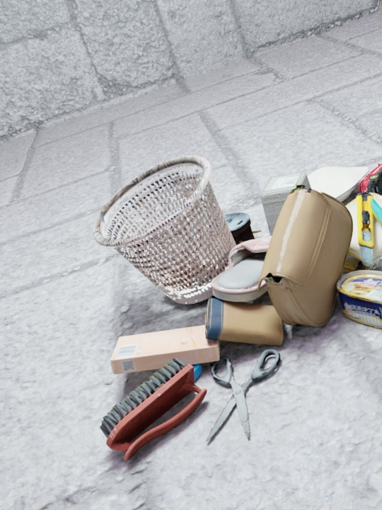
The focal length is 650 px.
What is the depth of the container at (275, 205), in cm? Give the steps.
Edge pixels: (305, 173), (266, 221)
Actual size across the view ≈ 11.7 cm
Size in pixels = √((305 − 266)² + (221 − 173)²) = 62 px
Distance = focal length × actual size / size in pixels = 650 × 11.7 / 62 = 122.7 cm
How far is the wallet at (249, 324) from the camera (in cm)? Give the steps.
Edge pixels: (205, 319), (284, 329)
Actual size across the view ≈ 11.9 cm
Size in pixels = √((284 − 205)² + (329 − 319)²) = 80 px
Distance = focal length × actual size / size in pixels = 650 × 11.9 / 80 = 96.7 cm
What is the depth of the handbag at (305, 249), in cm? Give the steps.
Edge pixels: (322, 192), (288, 324)
Actual size across the view ≈ 20.5 cm
Size in pixels = √((322 − 288)² + (324 − 192)²) = 136 px
Distance = focal length × actual size / size in pixels = 650 × 20.5 / 136 = 98.0 cm
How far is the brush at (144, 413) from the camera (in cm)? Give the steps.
Edge pixels: (106, 443), (193, 370)
Actual size across the view ≈ 15.1 cm
Size in pixels = √((193 − 106)² + (443 − 370)²) = 114 px
Distance = focal length × actual size / size in pixels = 650 × 15.1 / 114 = 86.1 cm
